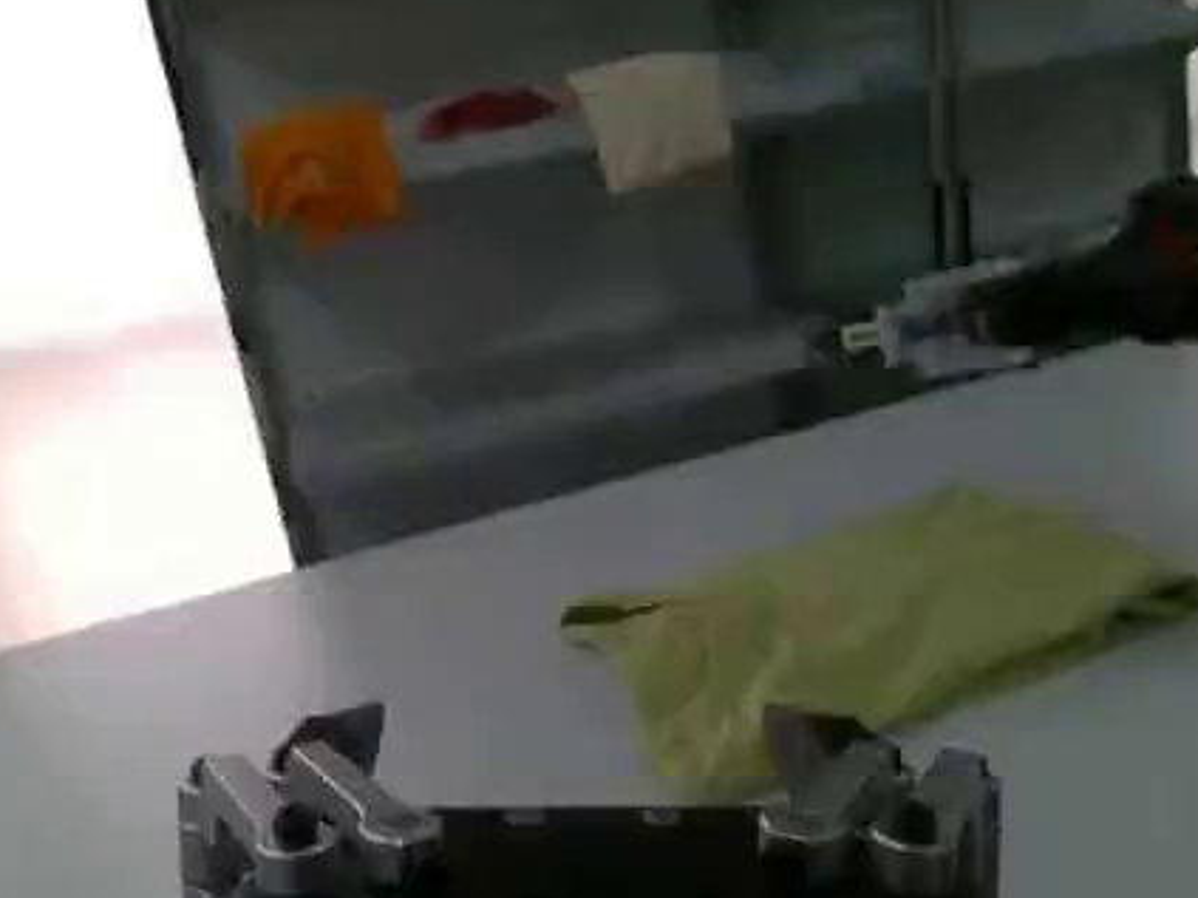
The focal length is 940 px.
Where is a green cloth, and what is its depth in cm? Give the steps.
Location: (972, 587)
Edges: (637, 703), (1141, 547)
Span in the image = √((1141 − 637)² + (703 − 547)²) = 528 px
Actual span ≈ 26.7 cm
Distance from the camera = focal length × actual span ÷ span in the image = 940 × 26.7 ÷ 528 = 47.5 cm
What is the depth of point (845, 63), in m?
1.35
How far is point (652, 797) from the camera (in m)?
0.38
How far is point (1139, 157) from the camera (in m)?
1.86
